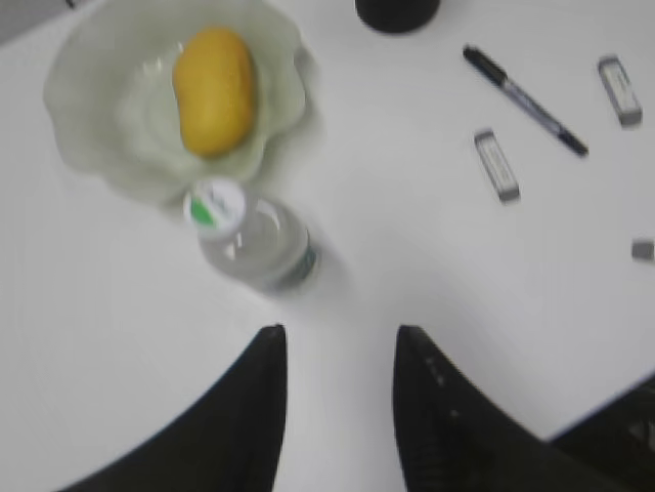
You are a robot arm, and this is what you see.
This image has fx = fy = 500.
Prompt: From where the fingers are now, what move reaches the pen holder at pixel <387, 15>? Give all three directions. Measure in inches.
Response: 1.8 in right, 3.5 in up, 14.8 in forward

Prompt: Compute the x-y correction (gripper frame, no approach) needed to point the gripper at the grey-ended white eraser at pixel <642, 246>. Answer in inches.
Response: 8.9 in right, 2.8 in down

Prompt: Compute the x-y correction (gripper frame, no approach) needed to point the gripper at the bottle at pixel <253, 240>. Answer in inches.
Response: 1.7 in left, 1.0 in down

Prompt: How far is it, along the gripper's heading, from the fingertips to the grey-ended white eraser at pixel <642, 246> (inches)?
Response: about 9.6 in

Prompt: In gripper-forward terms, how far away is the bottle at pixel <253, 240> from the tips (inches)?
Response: about 5.8 in

